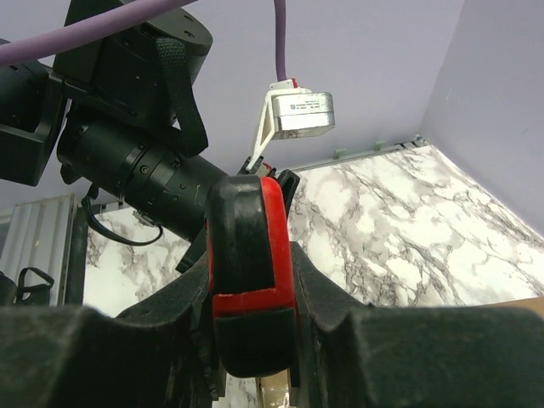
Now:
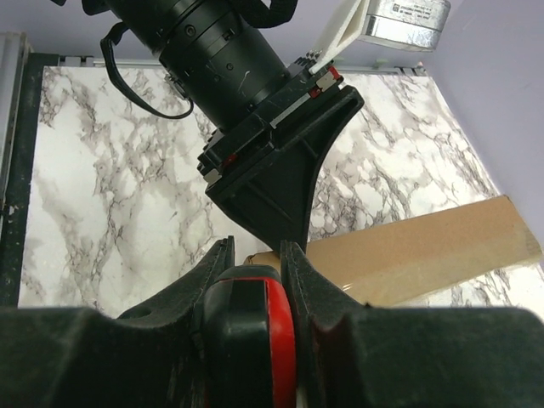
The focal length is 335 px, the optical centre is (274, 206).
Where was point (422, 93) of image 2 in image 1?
[427, 160]
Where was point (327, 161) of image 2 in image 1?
[353, 245]
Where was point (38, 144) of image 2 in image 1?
[86, 285]
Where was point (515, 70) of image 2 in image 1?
[507, 121]
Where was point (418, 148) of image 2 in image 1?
[440, 211]
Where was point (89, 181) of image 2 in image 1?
hidden
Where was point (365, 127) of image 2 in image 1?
[382, 204]
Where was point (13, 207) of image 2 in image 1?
hidden
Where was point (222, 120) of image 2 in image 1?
moved
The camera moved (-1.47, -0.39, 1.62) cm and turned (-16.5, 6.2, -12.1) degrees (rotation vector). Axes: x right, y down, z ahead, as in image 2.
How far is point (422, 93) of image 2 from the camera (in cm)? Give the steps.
Match in image 1: (427, 160)
Lens distortion: small
Corrected for the turn = (427, 160) rotated by (16.5, -6.2, 12.1) degrees = (411, 92)
Parallax in x = 411 - 422 = -11 px
Pixels from centre = 411 - 274 = 137 px
Depth = (focal length * move right - pixels from centre * move ahead) / parallax = (335 * (-1.47) - 137 * 1.62) / (-11) = (-492.45 - 221.94) / (-11) = -714.39 / (-11) = 64.9 cm
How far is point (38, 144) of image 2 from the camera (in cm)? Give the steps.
Match in image 1: (86, 285)
Lens distortion: small
Corrected for the turn = (86, 285) rotated by (16.5, -6.2, 12.1) degrees = (34, 142)
Parallax in x = 34 - 38 = -4 px, too small to triangulate
Depth by eye ~ 43.1 cm
